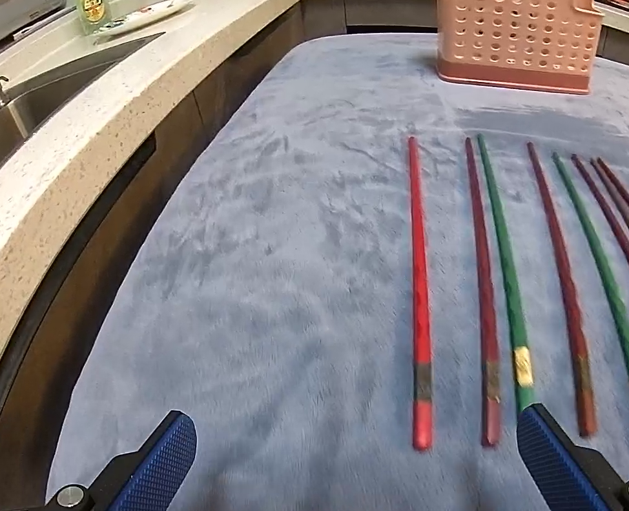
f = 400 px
The z-distance from the camera to the bright red chopstick near <419, 287> is 8.0 inches.
The green chopstick near <509, 273> is at a depth of 7.9 inches.
The nearer to the camera, of the spot at <92, 300> and the spot at <493, 356>, is the spot at <493, 356>.
Along the camera's viewing axis, the spot at <613, 397> is 5.6 inches out.
distance from the table near <287, 235> to the bright red chopstick near <419, 287> is roughly 3.5 inches
